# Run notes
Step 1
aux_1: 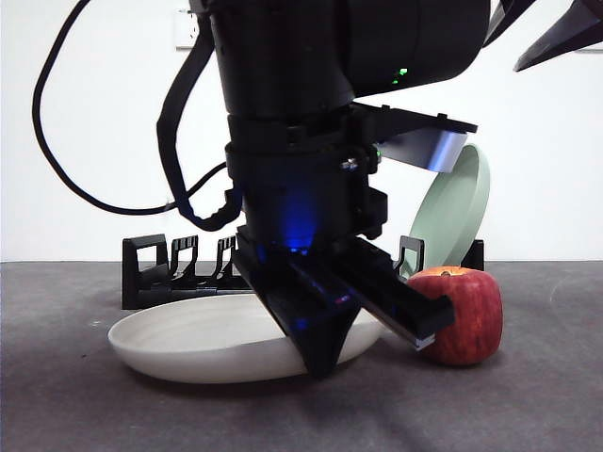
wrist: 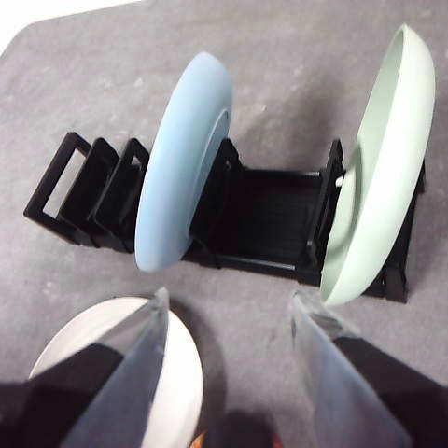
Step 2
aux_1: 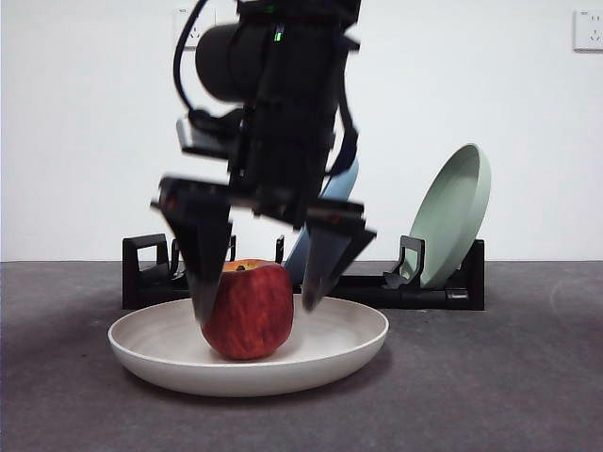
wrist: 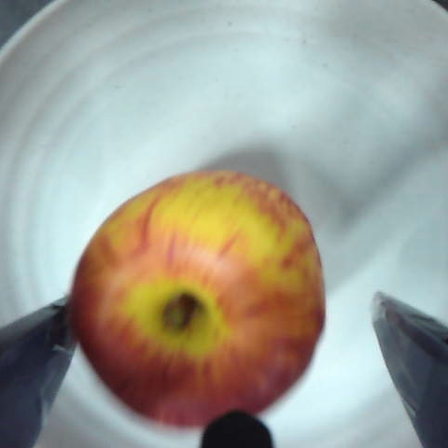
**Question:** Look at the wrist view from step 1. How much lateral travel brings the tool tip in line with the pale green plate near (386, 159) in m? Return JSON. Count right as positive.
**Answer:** {"right_m": 0.078}

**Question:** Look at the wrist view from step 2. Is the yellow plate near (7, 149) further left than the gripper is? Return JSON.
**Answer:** {"answer": true}

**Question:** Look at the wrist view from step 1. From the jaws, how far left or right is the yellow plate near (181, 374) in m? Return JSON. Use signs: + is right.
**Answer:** {"right_m": -0.043}

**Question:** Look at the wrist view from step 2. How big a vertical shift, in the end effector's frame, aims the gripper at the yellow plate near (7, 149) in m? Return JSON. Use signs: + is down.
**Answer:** {"down_m": -0.044}

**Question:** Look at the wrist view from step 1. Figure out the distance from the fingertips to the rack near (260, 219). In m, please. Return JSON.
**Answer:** {"answer_m": 0.306}

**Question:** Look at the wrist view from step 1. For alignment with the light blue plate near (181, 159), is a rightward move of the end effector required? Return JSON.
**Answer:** {"answer": false}

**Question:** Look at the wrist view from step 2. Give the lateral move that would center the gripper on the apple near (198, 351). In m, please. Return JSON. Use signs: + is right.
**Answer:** {"right_m": -0.007}

